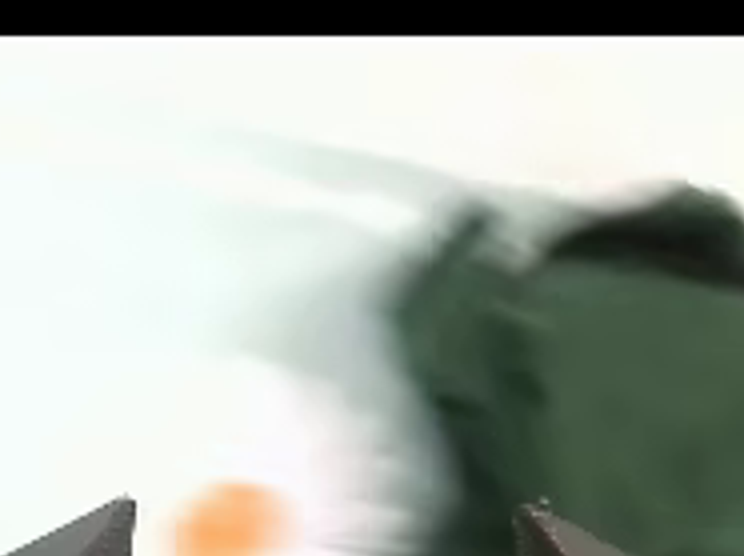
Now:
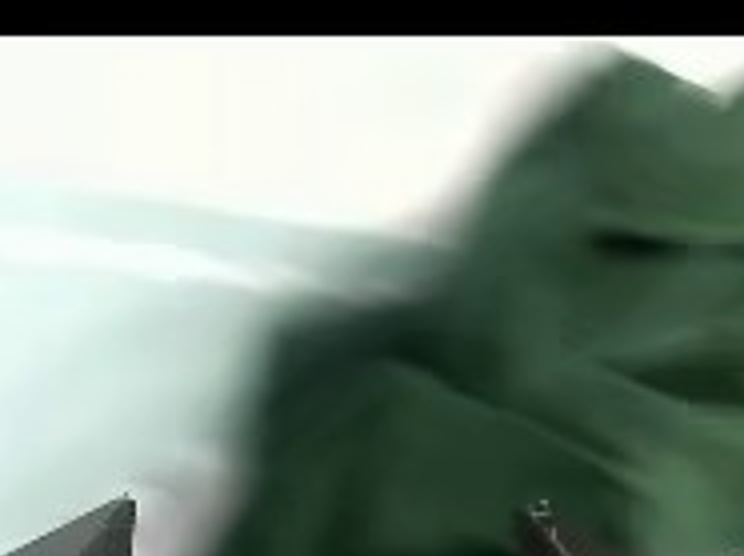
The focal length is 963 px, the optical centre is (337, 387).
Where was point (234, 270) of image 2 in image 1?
[211, 166]
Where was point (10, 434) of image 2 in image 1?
out of view
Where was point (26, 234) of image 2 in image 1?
out of view
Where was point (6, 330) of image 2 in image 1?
out of view
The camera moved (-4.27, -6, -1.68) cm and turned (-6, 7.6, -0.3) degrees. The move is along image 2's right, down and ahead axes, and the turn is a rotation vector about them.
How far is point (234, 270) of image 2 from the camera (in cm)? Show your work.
Match in image 1: (211, 166)
Lens distortion: small
Corrected for the turn = (211, 166) rotated by (6, -7.6, 0.3) degrees = (73, 48)
Disparity in y = 48 - 270 = -222 px
Pixels from centre = 48 - 387 = -339 px
Depth = (focal length * move down - pixels from centre * move ahead) / disparity = (963 * (-6) - (-339) * (-1.68)) / (-222) = (-5778 - 569.52) / (-222) = -6347.52 / (-222) = 28.6 cm
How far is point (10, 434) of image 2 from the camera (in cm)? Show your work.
Match in image 1: out of view, so can't triangulate
Estimated depth ≈ 26.3 cm
